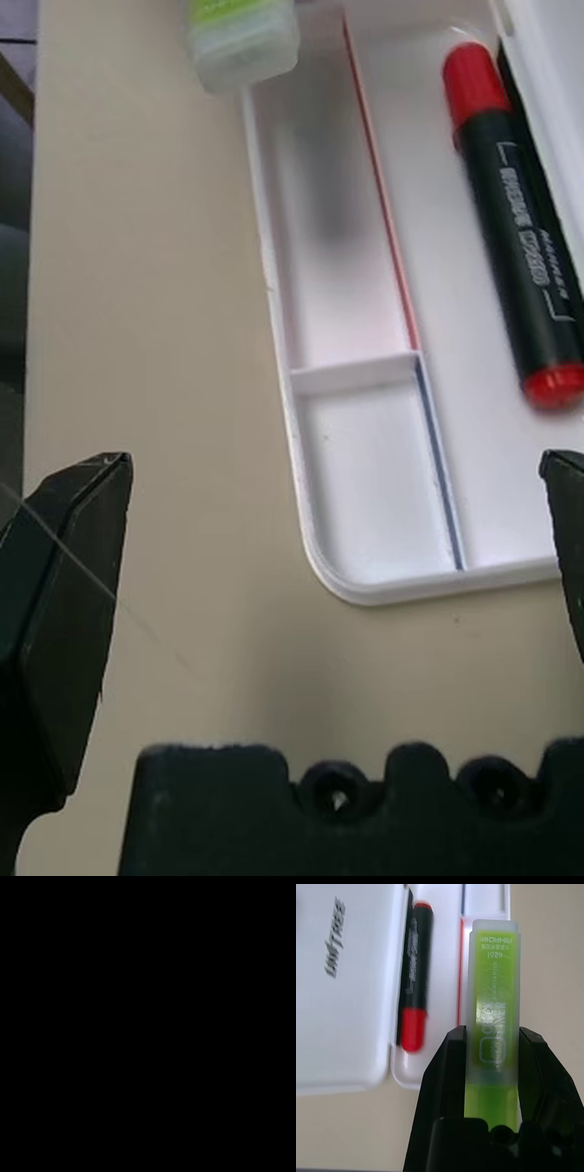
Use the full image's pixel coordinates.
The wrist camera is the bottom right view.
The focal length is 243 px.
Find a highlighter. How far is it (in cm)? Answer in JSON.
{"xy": [493, 1016], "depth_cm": 11.3}
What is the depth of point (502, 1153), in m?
0.06
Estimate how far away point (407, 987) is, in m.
0.18
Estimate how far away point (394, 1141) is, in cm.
18.1
